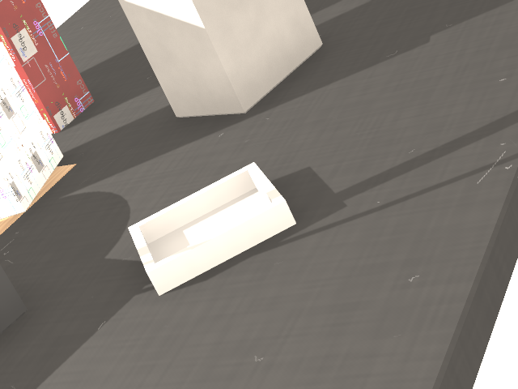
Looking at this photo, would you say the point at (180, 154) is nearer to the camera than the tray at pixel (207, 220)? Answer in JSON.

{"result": false}

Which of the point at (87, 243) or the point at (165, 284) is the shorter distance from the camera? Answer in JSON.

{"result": "point at (165, 284)"}

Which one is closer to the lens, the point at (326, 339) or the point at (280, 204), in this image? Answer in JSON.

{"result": "point at (326, 339)"}

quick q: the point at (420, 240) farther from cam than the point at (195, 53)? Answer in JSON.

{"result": false}

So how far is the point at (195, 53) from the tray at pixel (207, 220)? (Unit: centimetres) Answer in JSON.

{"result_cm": 19.4}

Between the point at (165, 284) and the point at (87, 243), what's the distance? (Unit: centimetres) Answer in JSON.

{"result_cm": 13.7}

